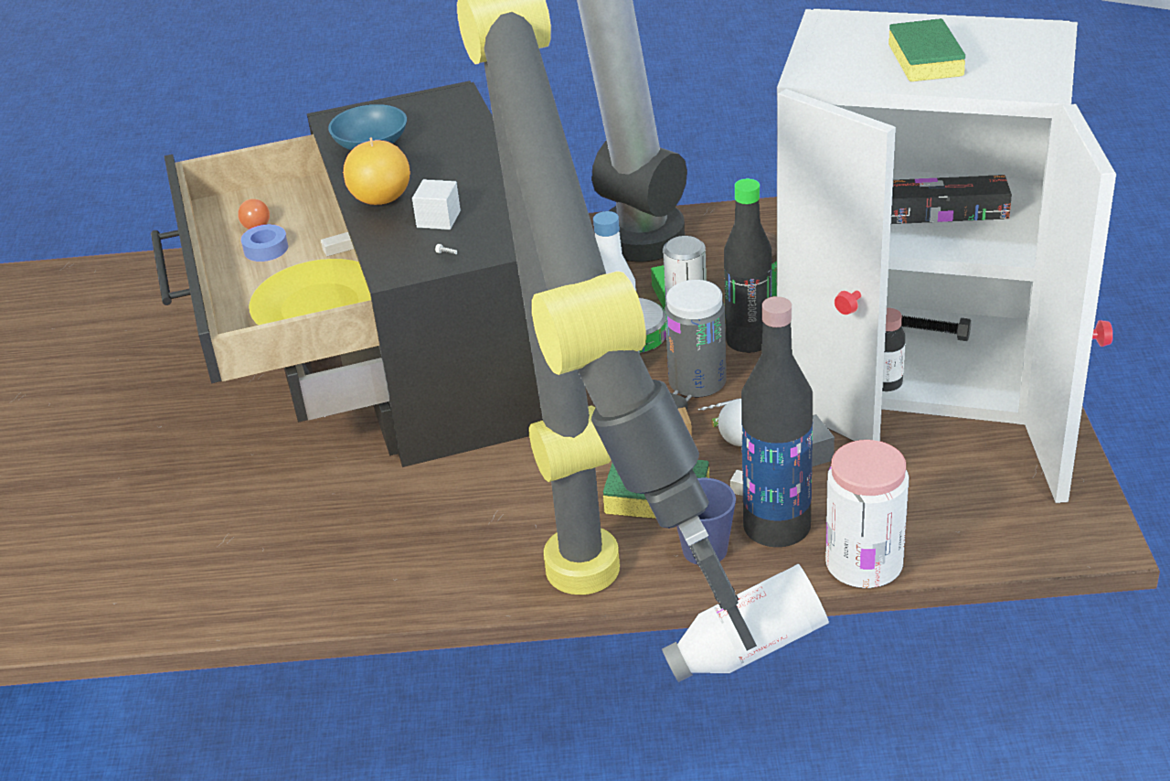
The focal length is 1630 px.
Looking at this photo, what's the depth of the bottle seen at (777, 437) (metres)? 1.72 m
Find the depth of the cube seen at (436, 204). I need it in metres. 1.89 m
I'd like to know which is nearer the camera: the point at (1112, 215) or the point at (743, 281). the point at (743, 281)
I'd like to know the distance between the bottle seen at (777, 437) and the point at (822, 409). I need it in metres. 0.25 m
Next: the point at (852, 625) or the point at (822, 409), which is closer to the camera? the point at (822, 409)
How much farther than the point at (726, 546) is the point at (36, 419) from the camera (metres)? 0.30 m
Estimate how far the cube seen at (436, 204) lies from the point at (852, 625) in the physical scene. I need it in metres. 1.36 m
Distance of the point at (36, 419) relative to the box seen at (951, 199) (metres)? 1.18 m
